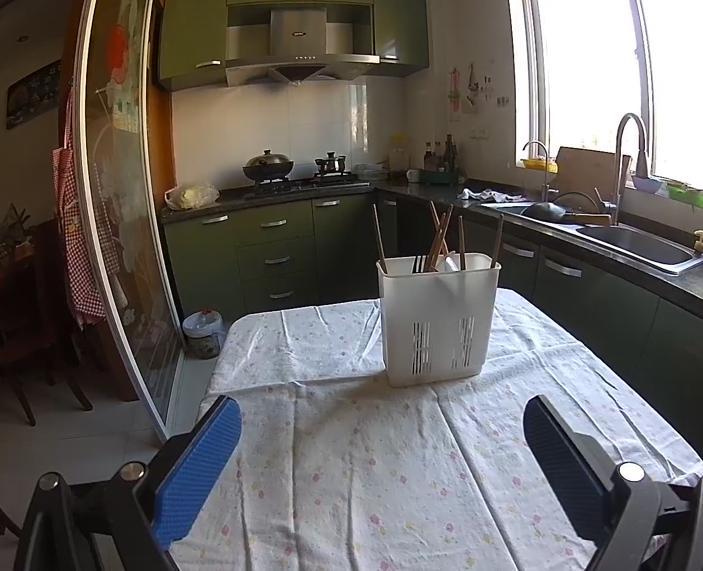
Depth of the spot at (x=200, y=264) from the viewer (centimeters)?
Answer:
Around 185.2 cm
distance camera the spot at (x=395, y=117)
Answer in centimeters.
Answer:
Around 244.4 cm
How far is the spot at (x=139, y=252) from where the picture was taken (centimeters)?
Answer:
Around 136.0 cm
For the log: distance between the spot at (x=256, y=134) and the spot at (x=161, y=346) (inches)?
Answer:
Around 60.6 in
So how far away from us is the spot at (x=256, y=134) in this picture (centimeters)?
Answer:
Around 218.9 cm
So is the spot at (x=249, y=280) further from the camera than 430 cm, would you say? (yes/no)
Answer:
No
